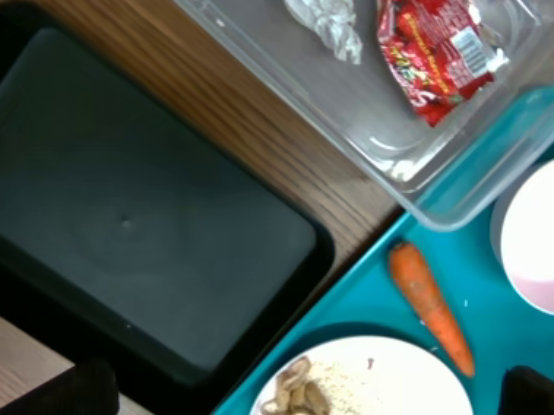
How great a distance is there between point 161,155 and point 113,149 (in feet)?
0.113

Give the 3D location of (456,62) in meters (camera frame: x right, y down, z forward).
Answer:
(0.123, -0.099, 0.317)

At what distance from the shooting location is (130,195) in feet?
1.170

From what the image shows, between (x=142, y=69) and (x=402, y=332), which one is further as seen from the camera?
(x=402, y=332)

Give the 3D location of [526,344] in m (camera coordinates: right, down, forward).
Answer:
(0.209, 0.114, 0.379)

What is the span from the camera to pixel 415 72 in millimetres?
315

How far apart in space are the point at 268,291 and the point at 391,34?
8.11 inches

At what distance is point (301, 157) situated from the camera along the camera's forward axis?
356 millimetres

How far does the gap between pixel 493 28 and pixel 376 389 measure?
28.9 centimetres

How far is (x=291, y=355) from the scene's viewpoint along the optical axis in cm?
37.4

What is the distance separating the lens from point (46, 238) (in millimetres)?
363

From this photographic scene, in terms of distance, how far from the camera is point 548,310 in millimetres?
329

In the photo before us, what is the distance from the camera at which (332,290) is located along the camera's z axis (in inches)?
14.12

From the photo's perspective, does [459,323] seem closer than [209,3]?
No

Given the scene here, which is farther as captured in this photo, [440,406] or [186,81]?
[440,406]

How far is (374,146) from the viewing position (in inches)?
13.76

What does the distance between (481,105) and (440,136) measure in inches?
1.45
